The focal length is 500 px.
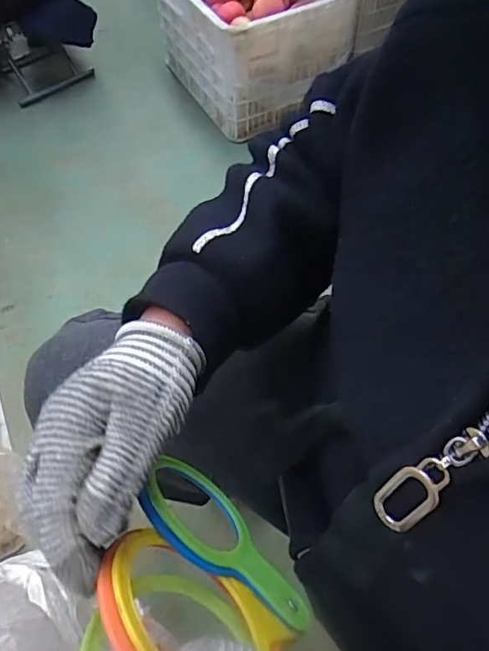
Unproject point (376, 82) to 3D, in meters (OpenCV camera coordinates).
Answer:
(0.055, -0.101, 0.205)

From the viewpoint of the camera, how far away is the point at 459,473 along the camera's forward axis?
17.1cm

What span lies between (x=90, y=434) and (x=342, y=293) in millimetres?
137

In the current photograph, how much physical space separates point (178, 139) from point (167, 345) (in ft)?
3.681

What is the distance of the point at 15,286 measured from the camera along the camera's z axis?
1.027 metres

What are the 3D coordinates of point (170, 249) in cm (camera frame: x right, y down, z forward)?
(-4.7, -4.9, 31.2)

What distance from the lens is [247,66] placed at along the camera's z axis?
1.074 m

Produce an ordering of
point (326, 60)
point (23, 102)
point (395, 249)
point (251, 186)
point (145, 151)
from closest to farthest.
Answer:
point (395, 249)
point (251, 186)
point (326, 60)
point (145, 151)
point (23, 102)

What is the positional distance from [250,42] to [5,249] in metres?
0.697

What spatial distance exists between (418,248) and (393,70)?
73 millimetres

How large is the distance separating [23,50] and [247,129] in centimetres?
80.3

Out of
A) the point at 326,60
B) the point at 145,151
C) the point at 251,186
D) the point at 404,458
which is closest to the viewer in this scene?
the point at 404,458

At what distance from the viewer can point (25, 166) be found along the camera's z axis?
124.1 centimetres

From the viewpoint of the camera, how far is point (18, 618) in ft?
0.966

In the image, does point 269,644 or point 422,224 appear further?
point 269,644

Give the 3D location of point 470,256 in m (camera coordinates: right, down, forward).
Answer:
(0.085, -0.027, 0.193)

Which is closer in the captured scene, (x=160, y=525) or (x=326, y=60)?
(x=160, y=525)

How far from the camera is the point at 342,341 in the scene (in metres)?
0.241

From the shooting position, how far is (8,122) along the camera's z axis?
52.98 inches

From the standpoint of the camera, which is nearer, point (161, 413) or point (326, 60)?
point (161, 413)

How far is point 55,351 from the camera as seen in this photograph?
1.409 feet

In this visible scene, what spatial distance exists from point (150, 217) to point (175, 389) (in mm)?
941

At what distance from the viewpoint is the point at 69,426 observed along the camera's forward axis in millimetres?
225
